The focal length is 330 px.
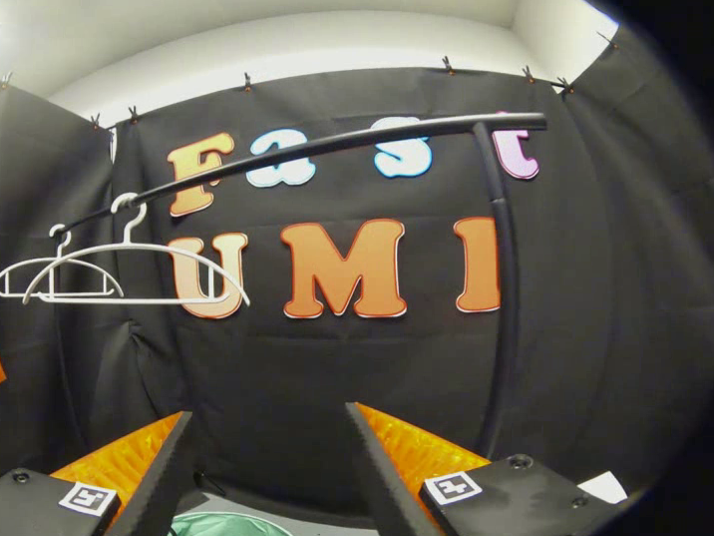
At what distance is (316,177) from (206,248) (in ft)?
1.614

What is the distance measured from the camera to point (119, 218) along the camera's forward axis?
1.064 m

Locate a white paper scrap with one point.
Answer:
(604,486)

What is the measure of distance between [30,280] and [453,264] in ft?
4.557

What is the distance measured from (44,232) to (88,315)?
0.415 metres

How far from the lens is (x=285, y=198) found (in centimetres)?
103.0

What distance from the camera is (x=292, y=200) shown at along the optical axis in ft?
3.369

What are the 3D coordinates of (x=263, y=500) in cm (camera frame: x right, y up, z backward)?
(-28.5, -108.9, -95.0)

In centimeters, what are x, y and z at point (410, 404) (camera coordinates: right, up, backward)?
(20.0, -48.6, -94.3)

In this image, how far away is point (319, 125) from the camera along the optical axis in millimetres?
1039

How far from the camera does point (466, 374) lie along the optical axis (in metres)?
0.926

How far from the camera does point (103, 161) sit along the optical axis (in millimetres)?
1060

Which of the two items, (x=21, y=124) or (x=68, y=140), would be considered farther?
(x=68, y=140)

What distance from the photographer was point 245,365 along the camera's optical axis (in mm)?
1021

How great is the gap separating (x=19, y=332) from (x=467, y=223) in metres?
1.468

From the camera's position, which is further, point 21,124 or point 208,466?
point 208,466

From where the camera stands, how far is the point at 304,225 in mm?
1011
